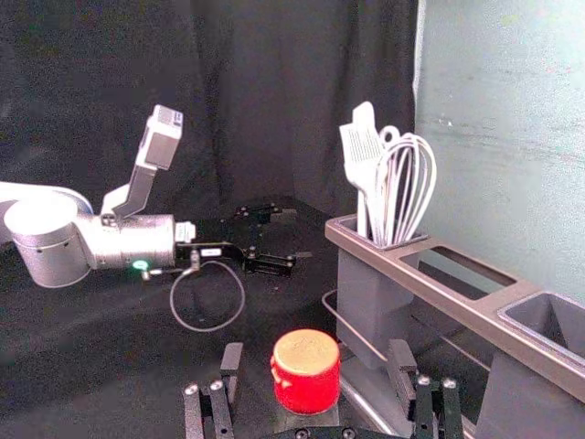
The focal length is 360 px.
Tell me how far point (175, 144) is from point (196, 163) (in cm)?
50.3

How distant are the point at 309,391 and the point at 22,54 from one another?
0.75m

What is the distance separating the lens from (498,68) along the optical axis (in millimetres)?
697

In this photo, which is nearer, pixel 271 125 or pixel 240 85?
pixel 240 85

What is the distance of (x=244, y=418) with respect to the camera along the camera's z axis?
1.035ft

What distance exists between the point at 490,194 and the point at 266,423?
681mm

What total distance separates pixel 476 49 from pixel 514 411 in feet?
2.42

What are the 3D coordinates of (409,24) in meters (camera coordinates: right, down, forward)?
(0.261, -0.437, 0.795)

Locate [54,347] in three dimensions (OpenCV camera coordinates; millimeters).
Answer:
(-268, 143, 402)

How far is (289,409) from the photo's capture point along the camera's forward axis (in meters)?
0.15

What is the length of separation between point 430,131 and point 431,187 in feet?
2.18

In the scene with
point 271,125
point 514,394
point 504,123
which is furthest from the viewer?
point 271,125

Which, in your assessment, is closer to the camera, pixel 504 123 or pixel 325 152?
pixel 504 123

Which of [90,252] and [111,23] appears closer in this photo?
[90,252]

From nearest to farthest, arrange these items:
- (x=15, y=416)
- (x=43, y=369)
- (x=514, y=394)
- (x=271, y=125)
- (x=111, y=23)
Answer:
(x=514, y=394), (x=15, y=416), (x=43, y=369), (x=111, y=23), (x=271, y=125)

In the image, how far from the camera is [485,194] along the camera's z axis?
0.78 m

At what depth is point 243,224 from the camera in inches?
16.61

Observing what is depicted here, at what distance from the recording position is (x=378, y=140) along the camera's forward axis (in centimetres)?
28.8

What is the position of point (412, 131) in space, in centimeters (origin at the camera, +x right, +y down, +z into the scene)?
(29.4, -21.7, 87.3)

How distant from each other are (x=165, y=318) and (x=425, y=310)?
345 mm

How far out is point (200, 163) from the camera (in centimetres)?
78.9

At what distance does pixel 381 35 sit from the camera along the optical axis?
0.80 m

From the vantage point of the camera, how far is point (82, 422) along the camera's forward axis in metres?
0.31
